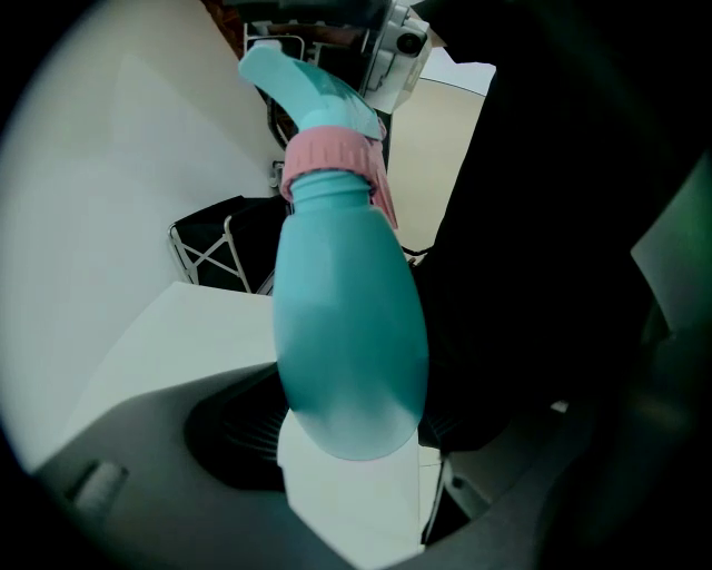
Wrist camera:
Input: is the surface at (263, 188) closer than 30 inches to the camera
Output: No
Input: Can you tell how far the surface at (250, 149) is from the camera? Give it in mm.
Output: 1291 millimetres
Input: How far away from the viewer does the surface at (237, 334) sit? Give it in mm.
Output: 233 millimetres
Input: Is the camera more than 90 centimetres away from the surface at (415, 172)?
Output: Yes
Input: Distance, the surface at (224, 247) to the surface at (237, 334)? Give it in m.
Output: 0.81 metres
